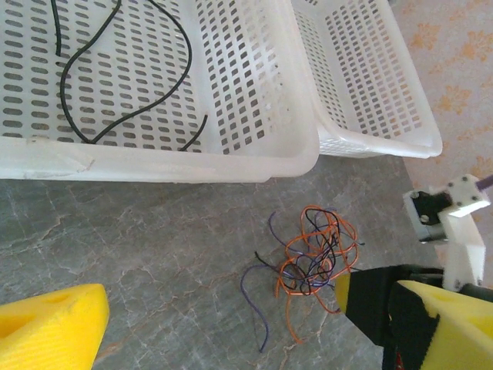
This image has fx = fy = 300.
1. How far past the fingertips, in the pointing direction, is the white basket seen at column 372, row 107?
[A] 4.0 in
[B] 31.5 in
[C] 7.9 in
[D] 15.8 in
[D]
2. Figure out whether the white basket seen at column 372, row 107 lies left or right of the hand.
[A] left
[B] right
[B]
